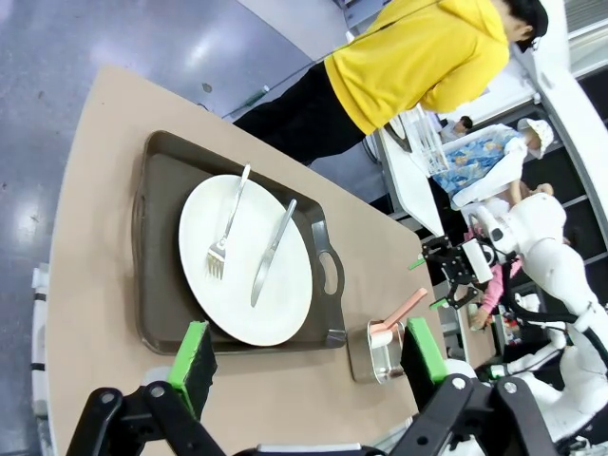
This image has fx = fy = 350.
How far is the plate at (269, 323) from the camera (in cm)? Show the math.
True span ~ 25.3 cm
Edge pixels: (205, 180), (285, 340)
Apparent span = sqrt((285 - 205)**2 + (340 - 180)**2) = 179 px
Distance from the camera = focal length * true span / apparent span = 350 * 25.3 / 179 = 49.5 cm
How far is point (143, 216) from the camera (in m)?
0.39
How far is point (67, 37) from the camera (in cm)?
116.8
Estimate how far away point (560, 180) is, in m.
3.92
